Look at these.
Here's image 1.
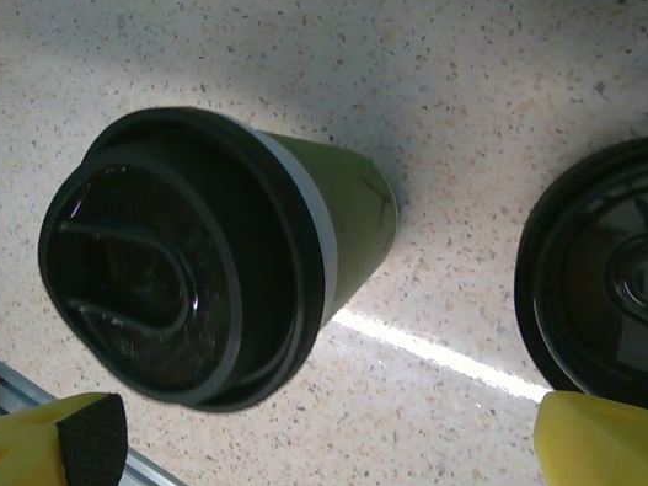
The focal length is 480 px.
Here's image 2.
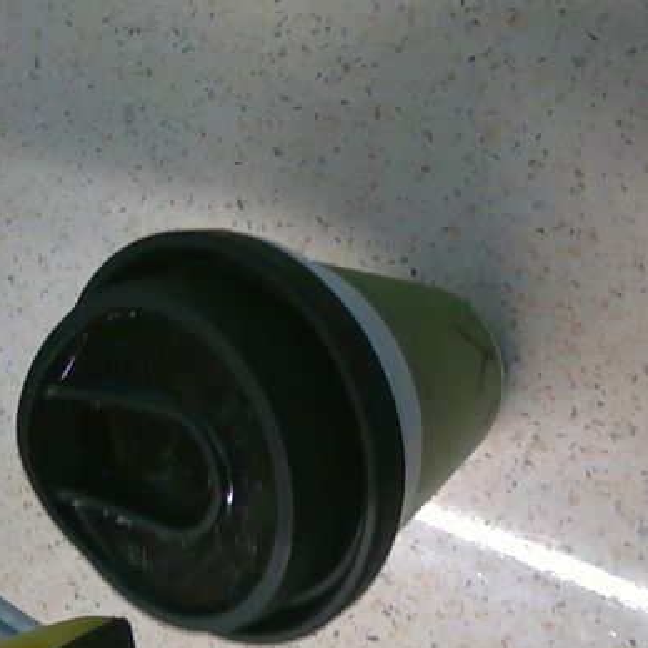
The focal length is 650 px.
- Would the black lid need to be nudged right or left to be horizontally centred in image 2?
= right
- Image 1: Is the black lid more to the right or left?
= left
